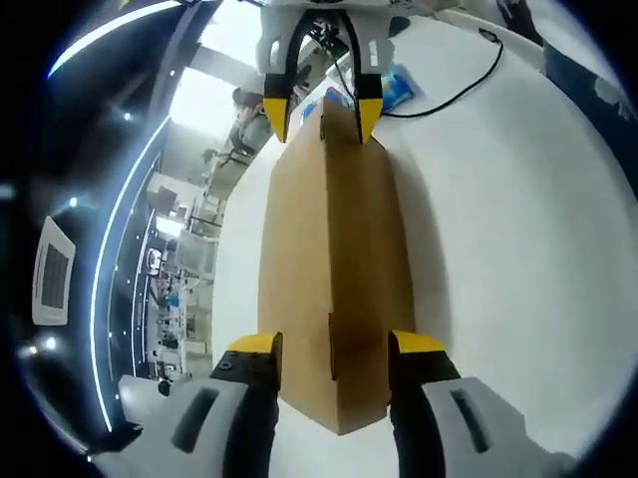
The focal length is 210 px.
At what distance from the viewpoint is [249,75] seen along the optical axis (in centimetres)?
313.3

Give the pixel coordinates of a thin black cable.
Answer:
(481, 79)

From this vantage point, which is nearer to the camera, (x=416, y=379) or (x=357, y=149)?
(x=416, y=379)

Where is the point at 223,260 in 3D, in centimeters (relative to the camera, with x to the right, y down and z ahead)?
(-44.5, 7.4, 79.4)

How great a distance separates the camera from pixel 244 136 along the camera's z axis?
287.2cm

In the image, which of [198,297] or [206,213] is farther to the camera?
[206,213]

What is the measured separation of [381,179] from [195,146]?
5934 millimetres

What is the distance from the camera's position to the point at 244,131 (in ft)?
9.393

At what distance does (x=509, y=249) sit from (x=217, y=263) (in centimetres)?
101.4

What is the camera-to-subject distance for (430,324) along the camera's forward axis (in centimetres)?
17.4

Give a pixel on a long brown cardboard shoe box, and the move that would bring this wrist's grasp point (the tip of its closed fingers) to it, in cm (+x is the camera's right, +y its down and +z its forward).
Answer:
(334, 269), offset (0.5, -3.4, 0.6)

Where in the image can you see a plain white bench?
(518, 219)

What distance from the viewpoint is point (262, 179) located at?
64.7 cm

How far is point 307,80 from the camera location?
5.873ft

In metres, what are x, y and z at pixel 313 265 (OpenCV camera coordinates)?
(-0.012, 0.016, 0.143)

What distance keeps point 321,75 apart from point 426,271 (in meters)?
2.503

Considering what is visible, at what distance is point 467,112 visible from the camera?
0.592 ft

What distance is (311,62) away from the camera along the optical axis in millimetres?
1642

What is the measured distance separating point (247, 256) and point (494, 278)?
1.890 ft

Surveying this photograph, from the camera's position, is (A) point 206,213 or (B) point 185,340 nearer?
(B) point 185,340
